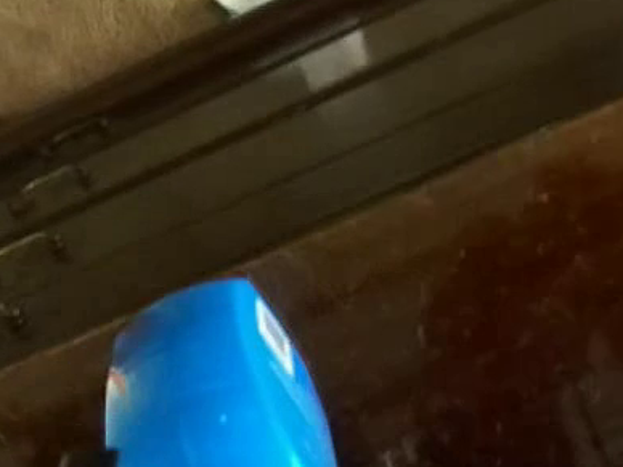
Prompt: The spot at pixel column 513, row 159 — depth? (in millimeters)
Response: 510 mm

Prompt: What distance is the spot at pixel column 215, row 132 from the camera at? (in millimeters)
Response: 863 mm

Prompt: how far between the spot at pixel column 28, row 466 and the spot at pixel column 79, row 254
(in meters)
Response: 0.175 m

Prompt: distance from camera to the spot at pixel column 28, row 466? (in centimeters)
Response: 53.3 cm

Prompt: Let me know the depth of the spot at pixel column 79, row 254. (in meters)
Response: 0.680 m

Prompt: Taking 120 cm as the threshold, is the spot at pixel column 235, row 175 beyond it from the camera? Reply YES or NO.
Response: NO

